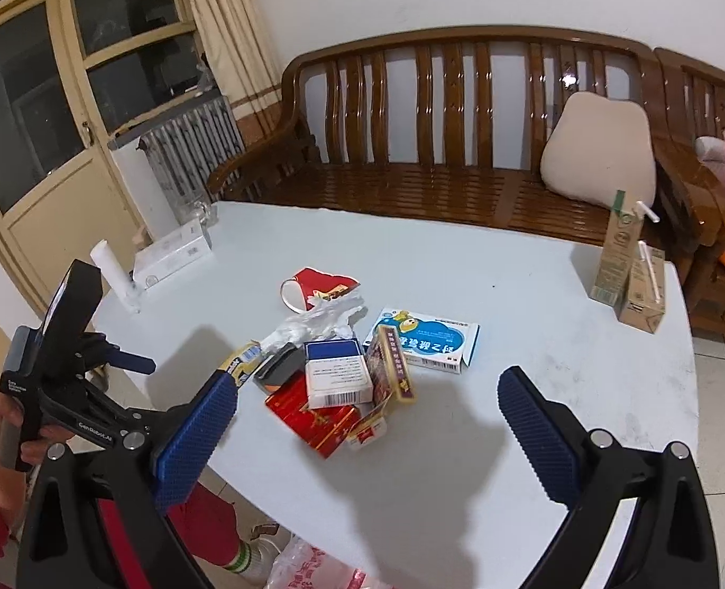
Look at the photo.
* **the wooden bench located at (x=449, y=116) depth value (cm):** 110.9
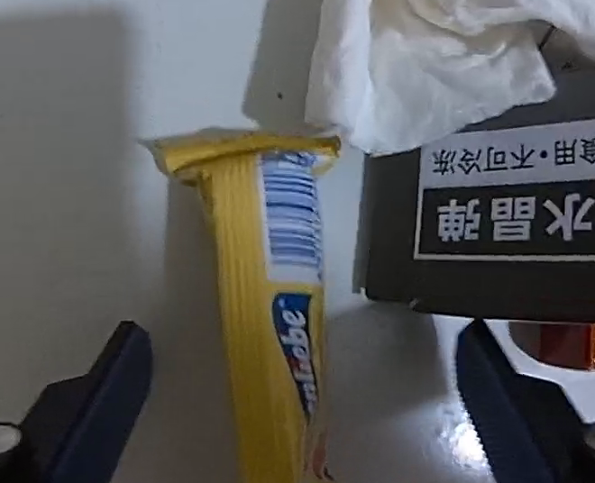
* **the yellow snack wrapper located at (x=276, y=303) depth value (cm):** 10.1
